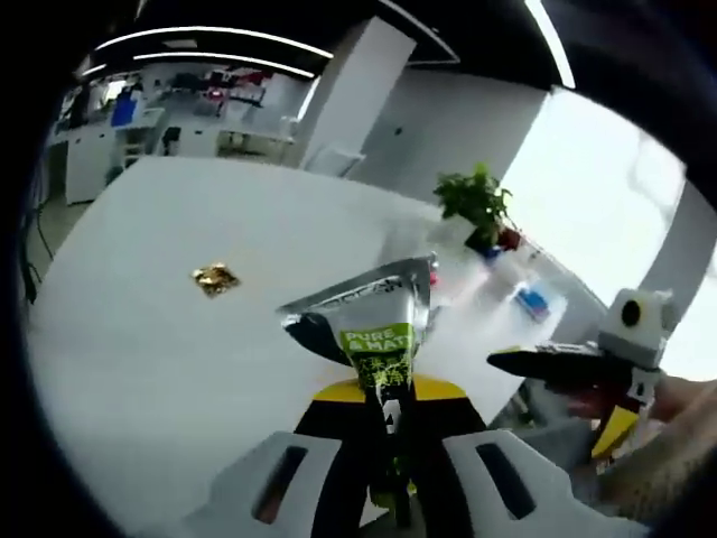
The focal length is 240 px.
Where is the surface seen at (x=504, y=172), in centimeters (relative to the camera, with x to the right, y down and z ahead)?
(128.8, -109.0, 208.0)

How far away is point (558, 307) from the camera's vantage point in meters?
1.080

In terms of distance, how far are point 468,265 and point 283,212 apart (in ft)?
2.261

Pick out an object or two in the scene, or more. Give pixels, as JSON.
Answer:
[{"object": "smooth white table", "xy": [168, 359]}]

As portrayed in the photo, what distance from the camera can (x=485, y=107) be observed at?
206.5cm

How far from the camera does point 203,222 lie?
398 millimetres

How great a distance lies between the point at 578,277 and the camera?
1.622 meters

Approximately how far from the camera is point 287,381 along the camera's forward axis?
0.244m

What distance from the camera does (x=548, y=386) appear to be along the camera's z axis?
0.566 feet

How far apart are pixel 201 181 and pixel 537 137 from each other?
107.66 inches

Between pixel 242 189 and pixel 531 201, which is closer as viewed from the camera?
pixel 242 189

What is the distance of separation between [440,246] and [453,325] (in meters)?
0.492

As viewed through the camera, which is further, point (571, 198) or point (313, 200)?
point (571, 198)

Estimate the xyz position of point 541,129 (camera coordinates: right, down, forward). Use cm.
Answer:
(165.8, -152.1, 168.9)

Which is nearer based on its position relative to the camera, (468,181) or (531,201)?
(468,181)

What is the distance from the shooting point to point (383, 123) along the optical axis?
3.055 m

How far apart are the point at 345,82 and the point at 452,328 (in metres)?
2.730

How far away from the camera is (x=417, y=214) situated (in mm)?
1194
